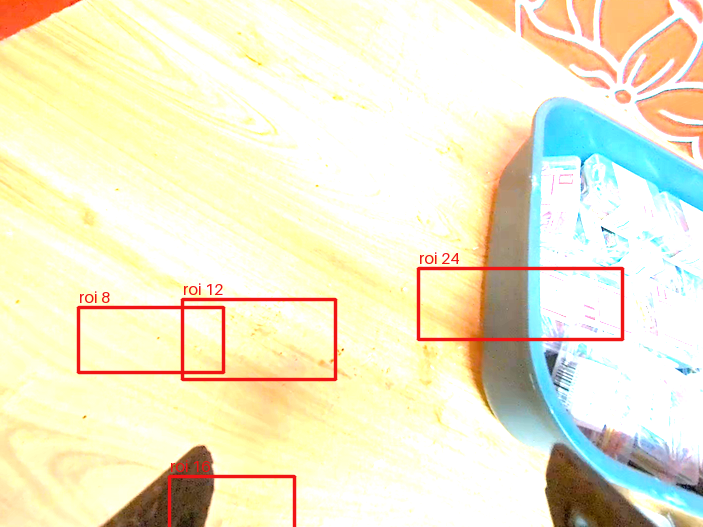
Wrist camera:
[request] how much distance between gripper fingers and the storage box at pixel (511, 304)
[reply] Close to 5 in.
